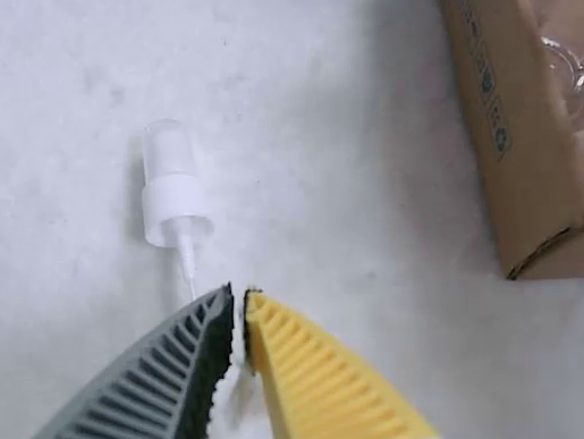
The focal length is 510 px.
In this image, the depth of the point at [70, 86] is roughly 20 cm.
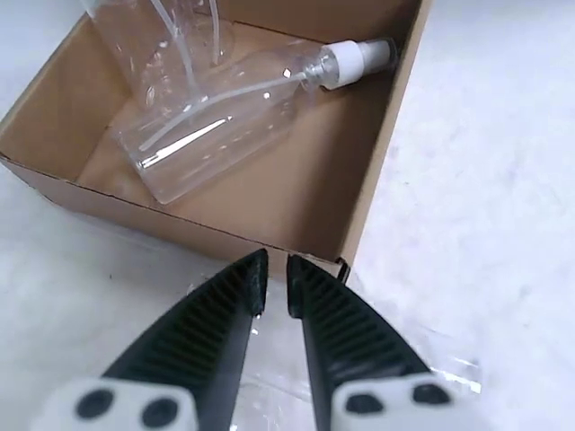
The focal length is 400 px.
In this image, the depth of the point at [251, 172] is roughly 22 cm.
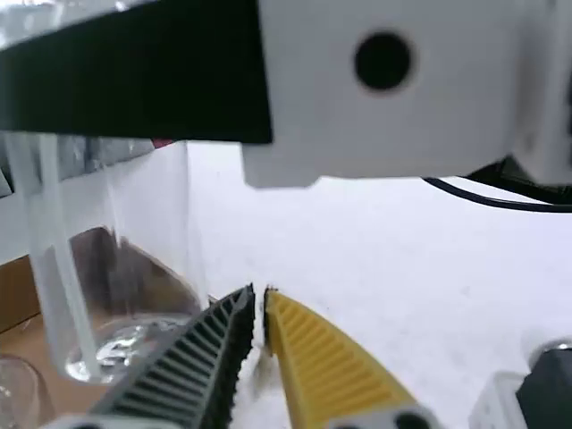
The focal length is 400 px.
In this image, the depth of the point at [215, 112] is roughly 7 cm.
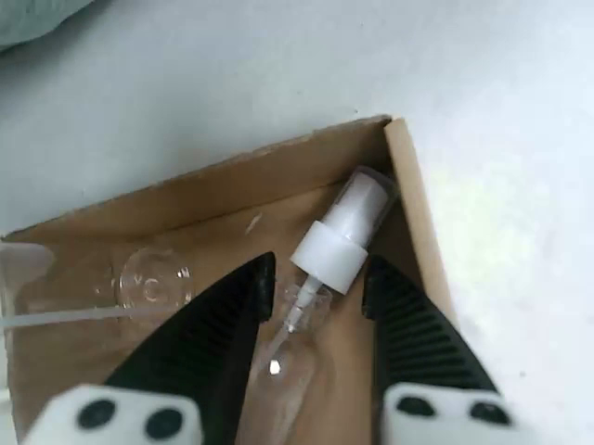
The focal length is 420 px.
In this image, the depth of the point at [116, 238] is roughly 19 cm.
